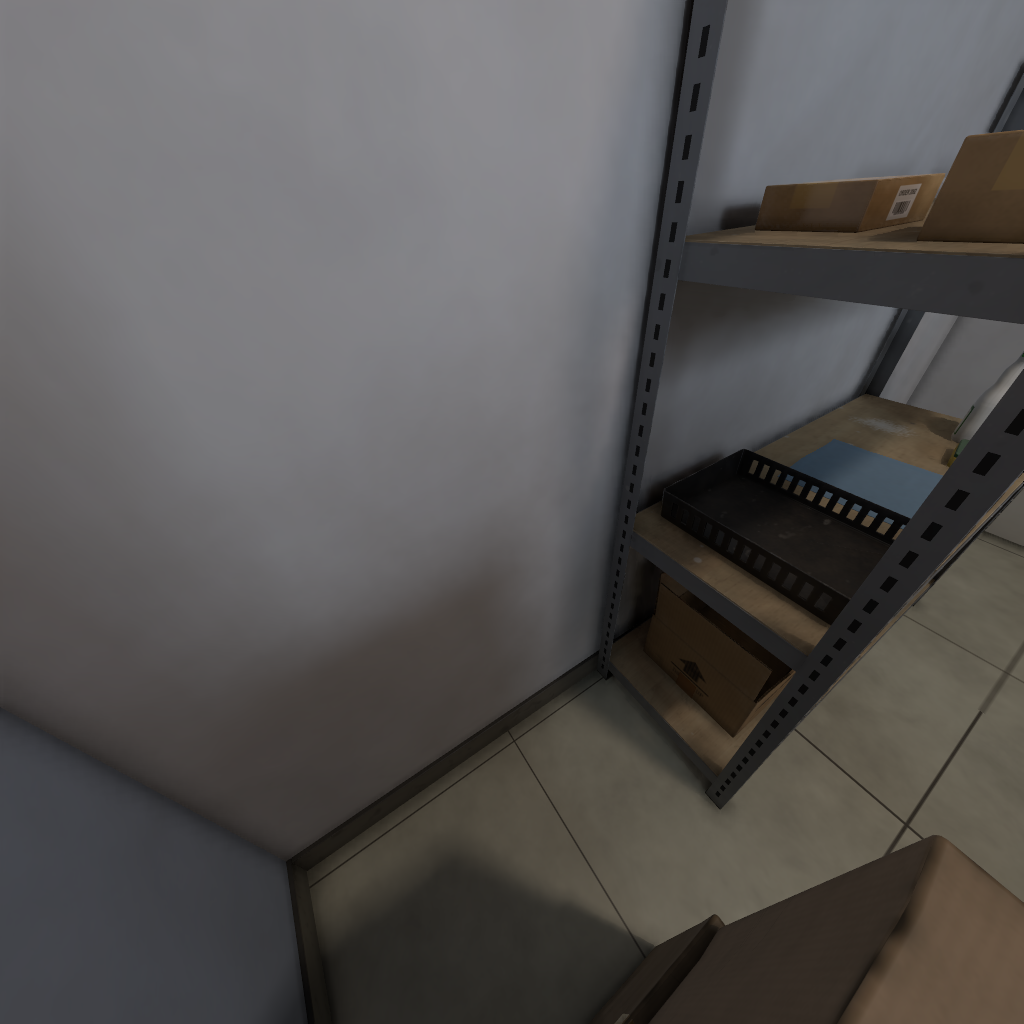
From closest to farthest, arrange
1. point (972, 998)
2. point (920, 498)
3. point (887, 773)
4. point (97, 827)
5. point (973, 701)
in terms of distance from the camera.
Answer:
point (972, 998), point (97, 827), point (920, 498), point (887, 773), point (973, 701)

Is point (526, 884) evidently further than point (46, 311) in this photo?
Yes

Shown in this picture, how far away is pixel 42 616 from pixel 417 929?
846 mm

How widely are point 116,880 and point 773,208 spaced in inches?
41.79

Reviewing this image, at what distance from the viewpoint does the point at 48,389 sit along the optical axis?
0.29 m

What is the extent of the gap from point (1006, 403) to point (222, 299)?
62.5cm

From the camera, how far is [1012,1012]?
15.9cm

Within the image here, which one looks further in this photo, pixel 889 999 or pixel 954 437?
pixel 954 437

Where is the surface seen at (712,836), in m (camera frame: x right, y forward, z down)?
(0.426, 0.837, 0.689)

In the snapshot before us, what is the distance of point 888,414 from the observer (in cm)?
106.5

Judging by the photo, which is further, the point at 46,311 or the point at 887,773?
the point at 887,773

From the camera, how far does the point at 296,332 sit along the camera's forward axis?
0.35 meters

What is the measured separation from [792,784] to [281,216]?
1.32m

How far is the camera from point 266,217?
30.4cm

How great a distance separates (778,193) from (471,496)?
1.743 ft

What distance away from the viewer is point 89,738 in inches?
17.26

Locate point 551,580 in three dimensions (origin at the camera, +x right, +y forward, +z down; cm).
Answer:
(7.9, 78.9, 13.7)

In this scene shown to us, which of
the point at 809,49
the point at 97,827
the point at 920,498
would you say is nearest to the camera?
the point at 97,827

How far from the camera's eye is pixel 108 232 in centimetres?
26.7

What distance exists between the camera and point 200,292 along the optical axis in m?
0.31

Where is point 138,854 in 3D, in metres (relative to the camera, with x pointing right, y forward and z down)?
(-0.431, 0.455, 0.395)

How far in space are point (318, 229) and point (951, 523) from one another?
616 millimetres

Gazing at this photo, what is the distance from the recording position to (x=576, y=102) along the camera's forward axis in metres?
0.38
